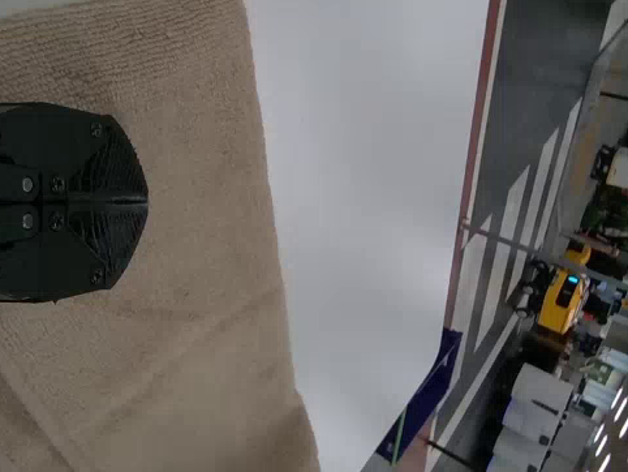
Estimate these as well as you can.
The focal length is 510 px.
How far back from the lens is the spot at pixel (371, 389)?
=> 0.659 metres
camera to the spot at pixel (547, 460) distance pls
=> 8.313 metres
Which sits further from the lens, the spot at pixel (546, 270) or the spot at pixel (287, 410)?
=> the spot at pixel (546, 270)
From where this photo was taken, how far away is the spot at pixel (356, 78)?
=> 0.374 metres
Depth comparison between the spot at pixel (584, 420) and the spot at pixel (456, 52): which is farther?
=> the spot at pixel (584, 420)
